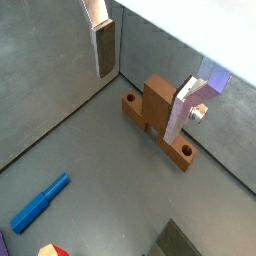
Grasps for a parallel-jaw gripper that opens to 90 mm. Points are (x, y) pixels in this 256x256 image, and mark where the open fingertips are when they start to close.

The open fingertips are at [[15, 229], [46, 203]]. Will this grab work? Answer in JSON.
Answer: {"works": false, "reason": "finger_hits_object"}

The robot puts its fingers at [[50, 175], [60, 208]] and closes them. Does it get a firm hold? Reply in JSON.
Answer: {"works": true}

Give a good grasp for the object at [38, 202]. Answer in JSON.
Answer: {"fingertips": [[22, 204], [41, 228]]}

